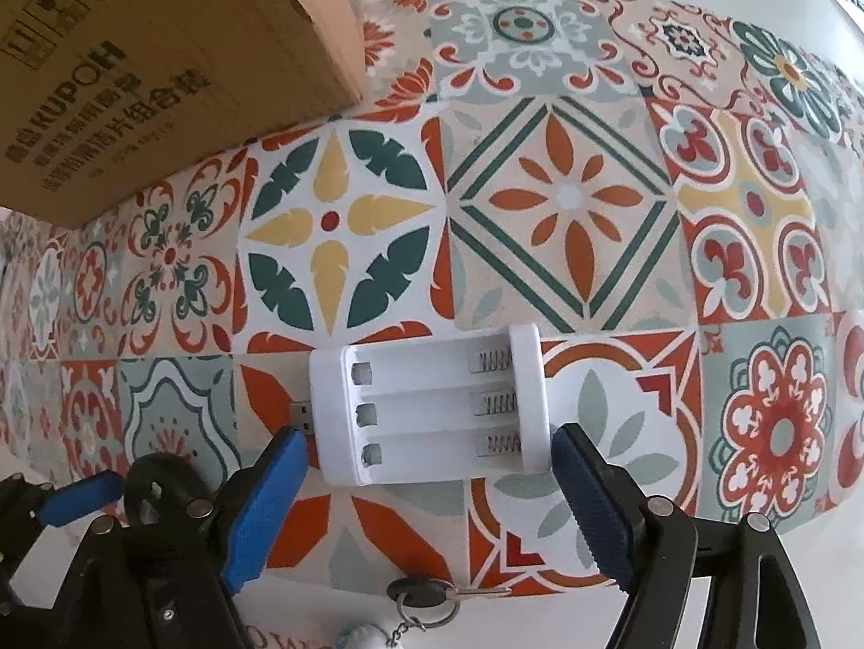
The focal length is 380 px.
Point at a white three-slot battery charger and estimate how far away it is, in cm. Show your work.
Pixel: (429, 410)
Edges: (310, 419), (547, 398)
Span in the image = √((547 - 310)² + (419 - 398)²) = 238 px
True span ≈ 7.3 cm
Distance from the camera = focal length · true span / span in the image = 380 · 7.3 / 238 = 11.7 cm
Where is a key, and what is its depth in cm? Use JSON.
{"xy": [423, 592], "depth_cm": 11.2}
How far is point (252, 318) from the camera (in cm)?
14.1
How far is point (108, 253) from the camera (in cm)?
16.6
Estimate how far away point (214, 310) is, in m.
0.145
